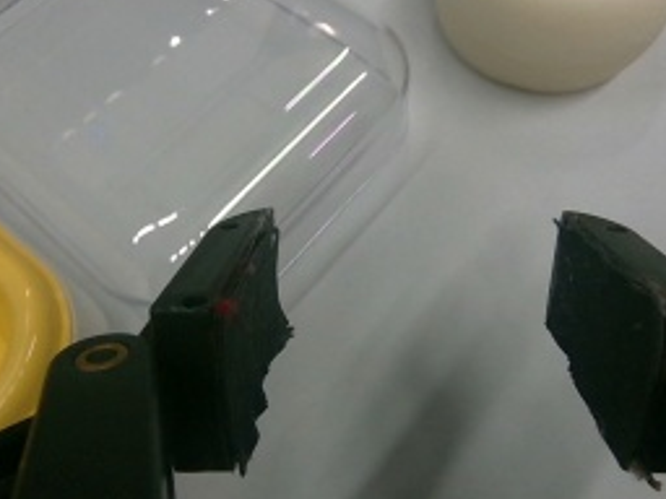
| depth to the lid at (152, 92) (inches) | 6.7 |
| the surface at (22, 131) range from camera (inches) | 6.7 |
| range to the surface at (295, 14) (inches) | 7.0 |
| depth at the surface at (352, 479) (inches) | 5.0 |
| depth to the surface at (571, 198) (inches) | 5.7 |
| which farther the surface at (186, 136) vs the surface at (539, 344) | surface at (186, 136) |
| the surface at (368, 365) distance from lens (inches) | 5.3 |
